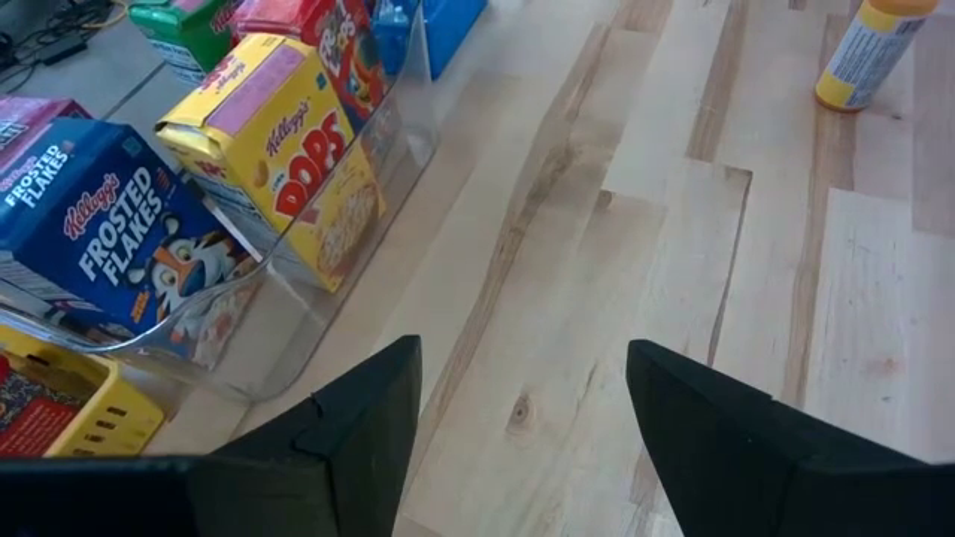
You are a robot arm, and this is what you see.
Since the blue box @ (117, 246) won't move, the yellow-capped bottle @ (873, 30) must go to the left in the image to meet it.
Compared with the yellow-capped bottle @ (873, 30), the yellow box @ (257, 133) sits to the left in the photo.
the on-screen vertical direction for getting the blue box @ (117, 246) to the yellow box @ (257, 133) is up
